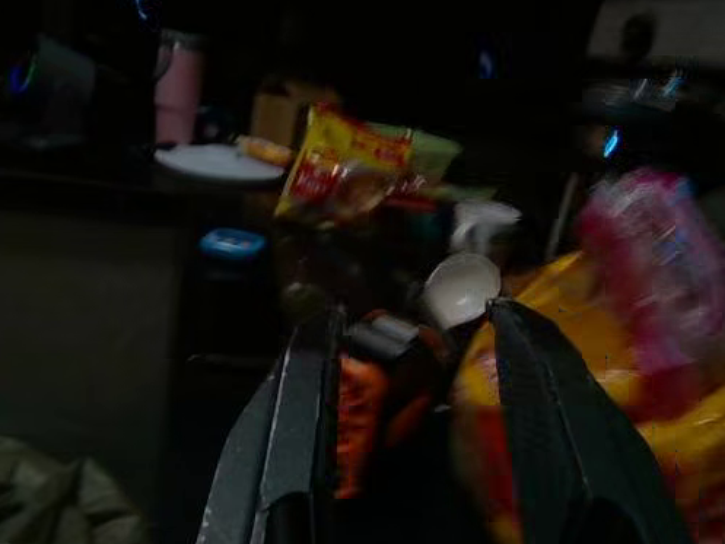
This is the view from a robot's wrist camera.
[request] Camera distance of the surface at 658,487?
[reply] I'd estimate 0.072 metres.
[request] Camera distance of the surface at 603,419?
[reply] I'd estimate 0.079 metres.
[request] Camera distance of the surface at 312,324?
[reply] I'd estimate 0.102 metres.
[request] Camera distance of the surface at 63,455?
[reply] I'd estimate 0.926 metres.
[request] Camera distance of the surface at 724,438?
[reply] I'd estimate 0.252 metres.
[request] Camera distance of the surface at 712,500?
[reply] I'd estimate 0.260 metres.
